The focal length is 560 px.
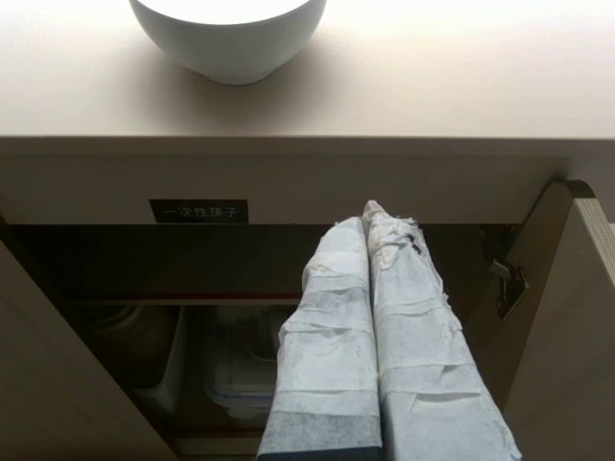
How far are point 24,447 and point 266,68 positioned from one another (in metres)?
1.000

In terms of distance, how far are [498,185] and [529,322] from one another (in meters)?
0.129

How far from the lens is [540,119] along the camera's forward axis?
341 millimetres

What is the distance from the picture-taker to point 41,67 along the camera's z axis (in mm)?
354

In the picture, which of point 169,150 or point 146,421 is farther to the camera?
point 146,421

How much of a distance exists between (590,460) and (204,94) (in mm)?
352

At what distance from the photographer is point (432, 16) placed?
39.0cm

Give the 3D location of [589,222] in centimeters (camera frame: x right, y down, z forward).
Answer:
(18.3, -0.5, 35.3)

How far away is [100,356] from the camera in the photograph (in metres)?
0.647

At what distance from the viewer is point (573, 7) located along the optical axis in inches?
15.76

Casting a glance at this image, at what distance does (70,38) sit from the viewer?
1.207ft

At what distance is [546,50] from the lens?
1.230 ft

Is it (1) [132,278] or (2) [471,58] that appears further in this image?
(1) [132,278]

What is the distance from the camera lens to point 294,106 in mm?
342

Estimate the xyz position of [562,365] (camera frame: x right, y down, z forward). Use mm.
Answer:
(187, 98, 393)

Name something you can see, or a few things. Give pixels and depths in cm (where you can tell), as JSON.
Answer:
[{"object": "black label", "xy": [198, 211], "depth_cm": 41.2}, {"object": "dish", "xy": [227, 11]}]

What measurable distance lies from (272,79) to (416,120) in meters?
0.094
